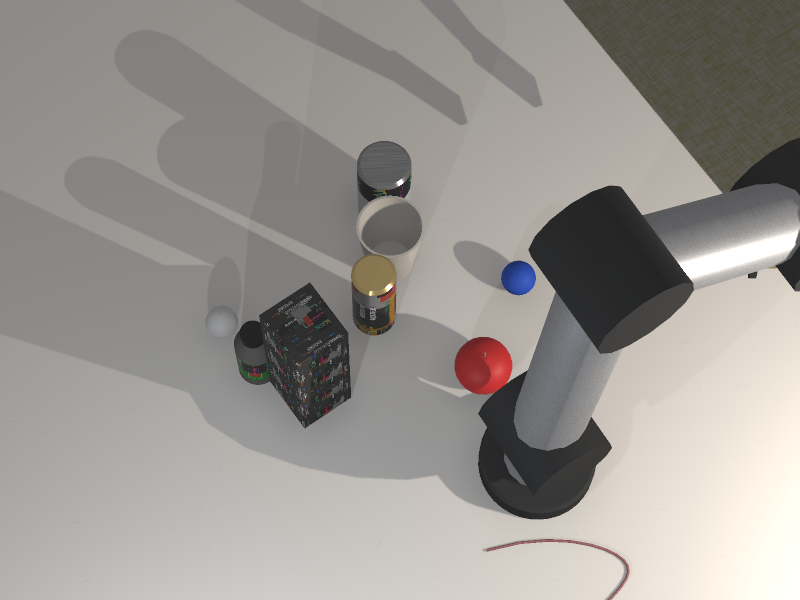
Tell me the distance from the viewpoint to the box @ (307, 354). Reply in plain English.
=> Roughly 1.94 metres.
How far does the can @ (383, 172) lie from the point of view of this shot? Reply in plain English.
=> The camera is 2.13 metres from the can @ (383, 172).
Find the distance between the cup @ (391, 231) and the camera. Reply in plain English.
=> Roughly 2.20 metres from the viewpoint.
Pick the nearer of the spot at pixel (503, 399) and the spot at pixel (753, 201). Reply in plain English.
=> Pretty sure it's the spot at pixel (753, 201).
